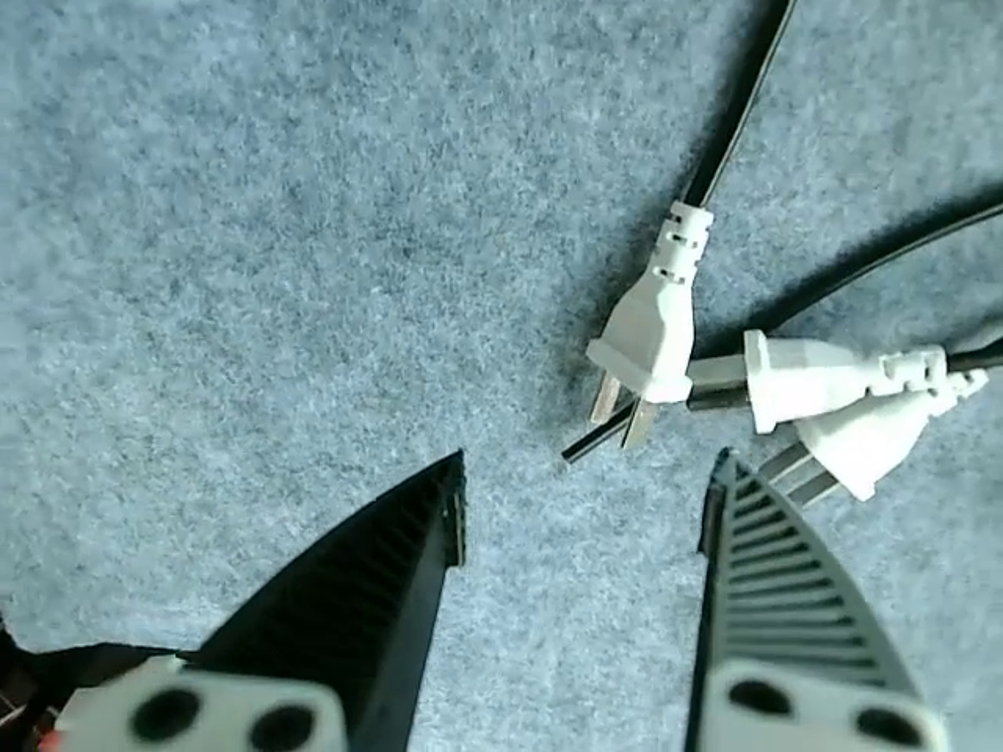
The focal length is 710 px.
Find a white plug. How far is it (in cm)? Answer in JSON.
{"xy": [795, 376], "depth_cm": 15.4}
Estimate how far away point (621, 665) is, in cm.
22.6
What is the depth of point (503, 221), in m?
0.152
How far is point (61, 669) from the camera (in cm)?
24.1
